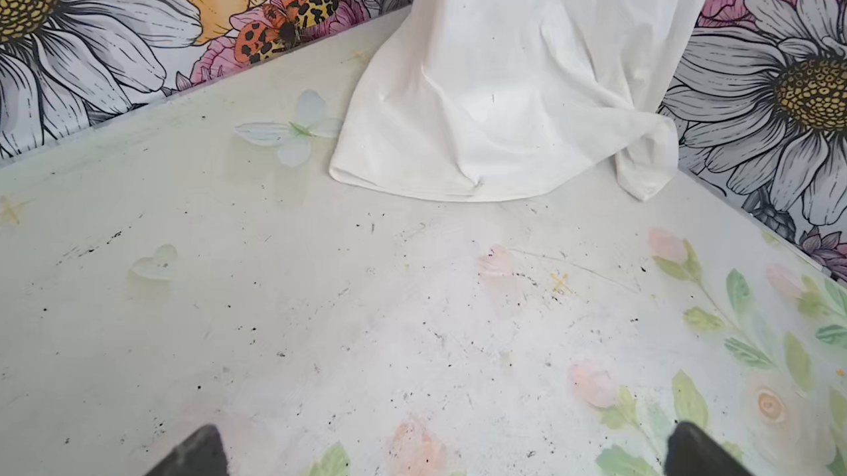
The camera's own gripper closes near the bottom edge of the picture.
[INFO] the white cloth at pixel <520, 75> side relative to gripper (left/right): Right.
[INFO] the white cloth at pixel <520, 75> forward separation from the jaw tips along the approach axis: 42.9 centimeters.
